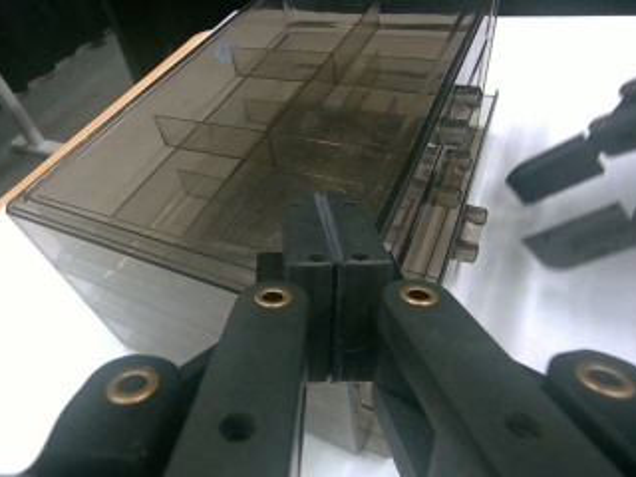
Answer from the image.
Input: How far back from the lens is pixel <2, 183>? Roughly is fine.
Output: About 156 cm
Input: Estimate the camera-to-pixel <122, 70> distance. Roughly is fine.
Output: About 210 cm
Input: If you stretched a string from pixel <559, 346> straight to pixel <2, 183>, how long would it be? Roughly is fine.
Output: About 190 cm
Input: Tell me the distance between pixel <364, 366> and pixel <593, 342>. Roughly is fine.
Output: About 16 cm
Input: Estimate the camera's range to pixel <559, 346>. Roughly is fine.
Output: About 20 cm
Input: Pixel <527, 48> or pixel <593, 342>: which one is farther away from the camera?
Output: Pixel <527, 48>
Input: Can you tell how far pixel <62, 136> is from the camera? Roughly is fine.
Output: About 174 cm
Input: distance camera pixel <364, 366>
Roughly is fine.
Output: About 9 cm
